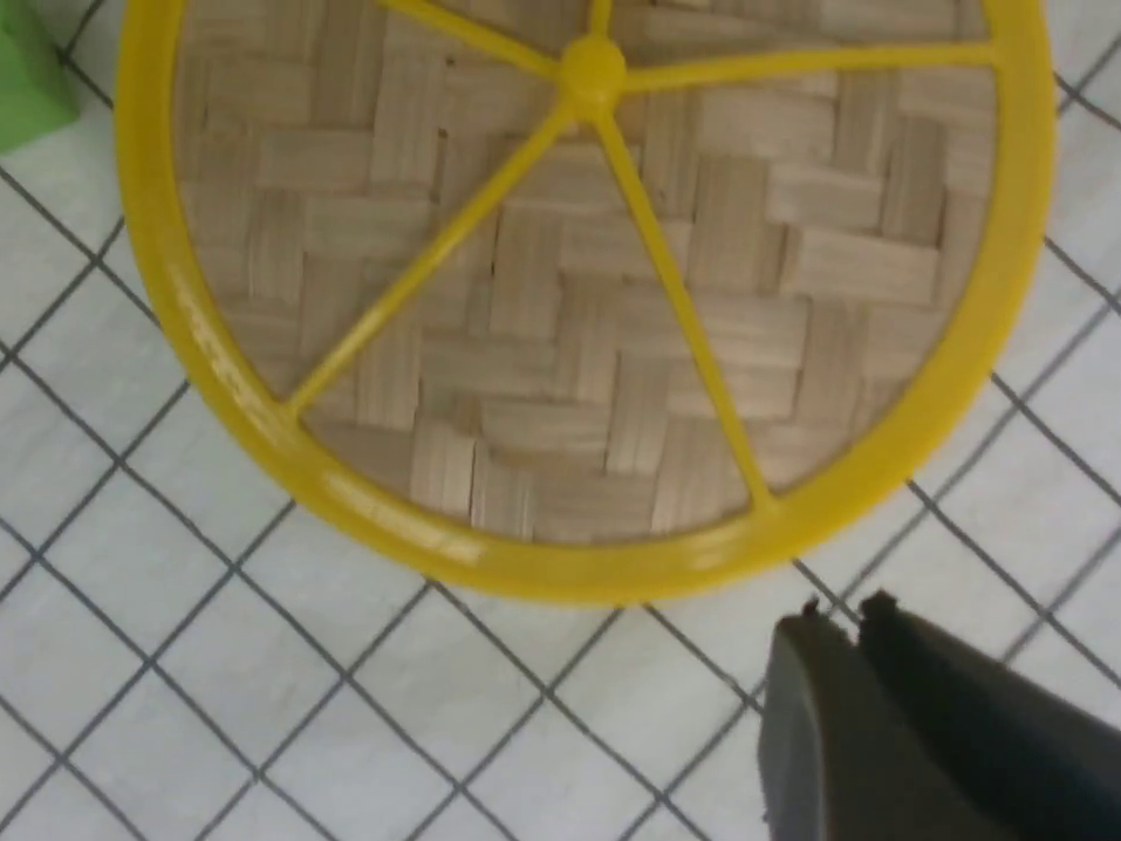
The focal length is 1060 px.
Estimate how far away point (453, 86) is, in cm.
25.4
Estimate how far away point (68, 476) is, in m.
0.34
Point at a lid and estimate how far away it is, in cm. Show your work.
Pixel: (585, 268)
Opposite edges: (152, 302), (1022, 302)
Size in the image = 1022 - 152 = 870 px
True size ≈ 20.9 cm
Distance = focal length · true size / size in the image = 1060 · 20.9 / 870 = 25.5 cm
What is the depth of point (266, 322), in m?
0.26
